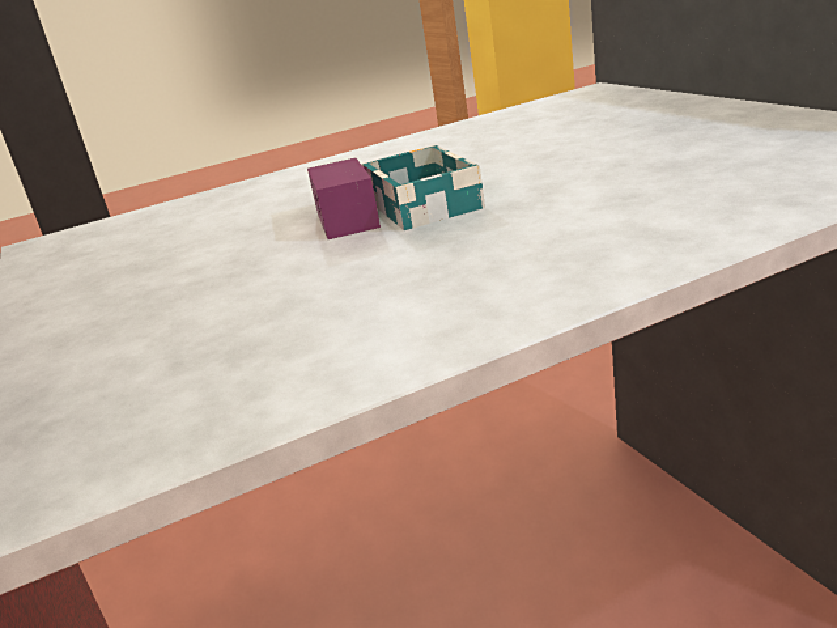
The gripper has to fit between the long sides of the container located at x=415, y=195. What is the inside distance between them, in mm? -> 90 mm.
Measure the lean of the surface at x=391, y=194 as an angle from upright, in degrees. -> 1 degree.
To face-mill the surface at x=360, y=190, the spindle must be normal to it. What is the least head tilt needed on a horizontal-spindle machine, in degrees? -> 0 degrees.
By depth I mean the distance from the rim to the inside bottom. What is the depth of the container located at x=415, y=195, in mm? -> 45 mm.
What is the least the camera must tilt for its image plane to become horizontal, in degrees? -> 64 degrees.
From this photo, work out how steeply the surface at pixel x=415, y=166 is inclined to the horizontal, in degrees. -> 90 degrees.
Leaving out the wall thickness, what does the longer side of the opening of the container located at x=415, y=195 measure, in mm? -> 129 mm.
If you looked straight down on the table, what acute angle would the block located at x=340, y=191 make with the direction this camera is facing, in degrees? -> 9 degrees.
